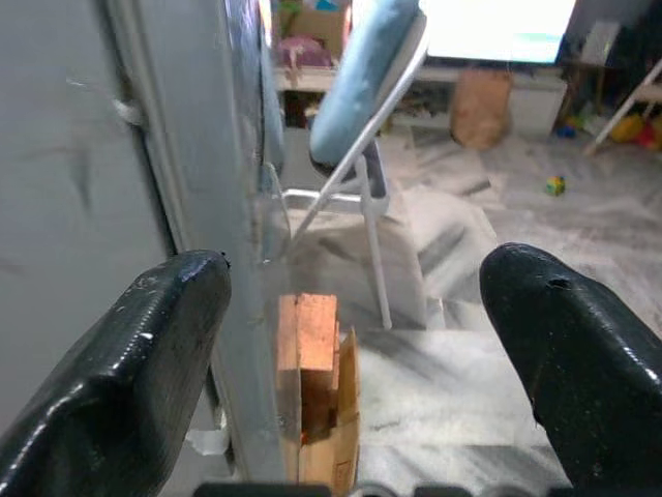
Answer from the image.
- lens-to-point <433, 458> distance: 87.0cm
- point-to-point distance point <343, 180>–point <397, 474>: 61.0cm
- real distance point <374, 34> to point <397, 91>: 17.3cm
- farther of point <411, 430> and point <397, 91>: point <411, 430>
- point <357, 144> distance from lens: 82.3cm
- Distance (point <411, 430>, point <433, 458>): 7.1cm
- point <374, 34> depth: 83.8cm
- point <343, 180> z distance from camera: 89.1cm
